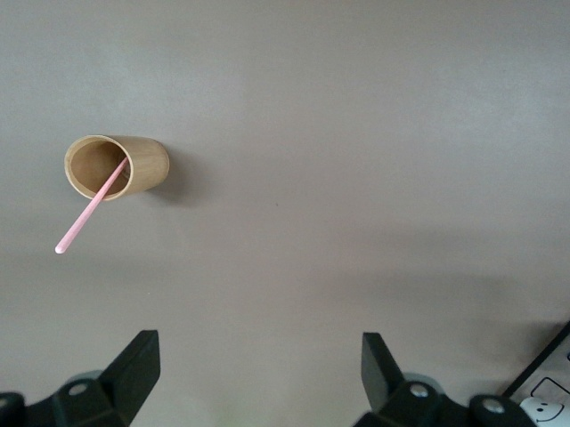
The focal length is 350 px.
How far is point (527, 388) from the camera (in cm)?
59.5
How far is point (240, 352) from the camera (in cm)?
59.4
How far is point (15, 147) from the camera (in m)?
0.529
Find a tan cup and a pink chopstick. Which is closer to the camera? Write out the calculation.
Tan cup: pixel (93, 156), depth ≈ 45.3 cm
Pink chopstick: pixel (64, 244), depth ≈ 35.2 cm
Comparison: 35.2 < 45.3
Closer: pink chopstick
